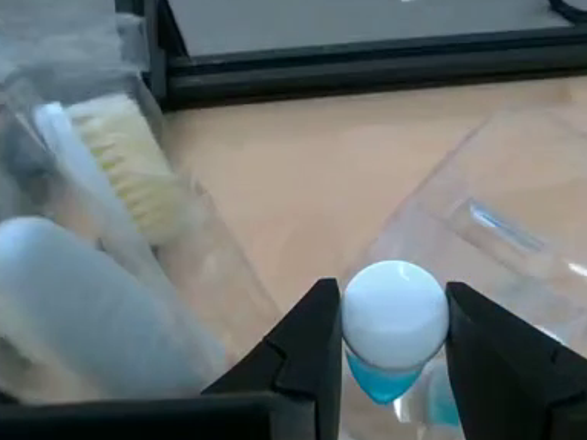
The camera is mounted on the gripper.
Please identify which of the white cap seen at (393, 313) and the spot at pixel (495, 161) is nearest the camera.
white cap seen at (393, 313)
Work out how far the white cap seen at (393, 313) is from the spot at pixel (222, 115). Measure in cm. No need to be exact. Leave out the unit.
21
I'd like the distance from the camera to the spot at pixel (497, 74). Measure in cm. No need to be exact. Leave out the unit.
26
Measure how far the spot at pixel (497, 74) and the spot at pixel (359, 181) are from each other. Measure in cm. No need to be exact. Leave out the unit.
10
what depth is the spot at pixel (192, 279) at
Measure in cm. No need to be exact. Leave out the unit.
24
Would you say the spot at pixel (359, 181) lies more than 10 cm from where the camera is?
Yes
